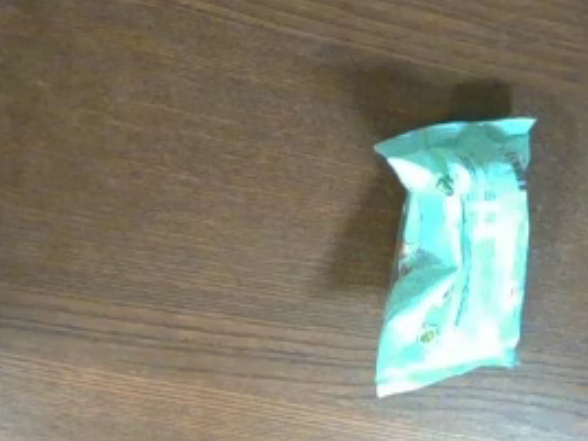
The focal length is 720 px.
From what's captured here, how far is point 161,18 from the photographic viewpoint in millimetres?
327

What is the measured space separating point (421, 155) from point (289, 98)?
73 mm

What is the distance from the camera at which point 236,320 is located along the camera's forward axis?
0.354m

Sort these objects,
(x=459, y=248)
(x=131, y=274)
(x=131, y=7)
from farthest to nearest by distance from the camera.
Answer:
(x=131, y=274), (x=131, y=7), (x=459, y=248)

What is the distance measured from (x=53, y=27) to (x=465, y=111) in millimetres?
196

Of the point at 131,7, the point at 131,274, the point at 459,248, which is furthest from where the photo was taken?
the point at 131,274

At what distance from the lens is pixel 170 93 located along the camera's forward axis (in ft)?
1.094

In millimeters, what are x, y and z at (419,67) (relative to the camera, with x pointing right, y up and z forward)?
(59, 72, 338)

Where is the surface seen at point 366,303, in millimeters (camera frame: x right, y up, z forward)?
(36, -41, 356)

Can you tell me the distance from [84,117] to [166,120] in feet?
0.124

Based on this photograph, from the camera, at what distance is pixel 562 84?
0.343 meters

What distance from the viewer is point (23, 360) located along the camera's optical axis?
1.155 feet

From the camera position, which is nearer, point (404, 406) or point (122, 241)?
point (122, 241)

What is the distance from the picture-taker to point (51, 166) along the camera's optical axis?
13.23 inches

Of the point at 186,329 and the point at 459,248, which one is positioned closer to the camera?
the point at 459,248

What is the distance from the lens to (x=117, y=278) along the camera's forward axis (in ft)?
1.139

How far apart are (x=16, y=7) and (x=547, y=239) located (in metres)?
0.275

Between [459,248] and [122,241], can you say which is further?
[122,241]

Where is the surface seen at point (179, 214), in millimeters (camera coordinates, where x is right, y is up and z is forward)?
(-55, 3, 343)

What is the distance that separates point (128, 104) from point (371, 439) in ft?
0.679

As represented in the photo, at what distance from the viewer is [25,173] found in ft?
1.102

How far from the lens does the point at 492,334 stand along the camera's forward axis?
1.059ft

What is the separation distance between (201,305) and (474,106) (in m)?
0.163
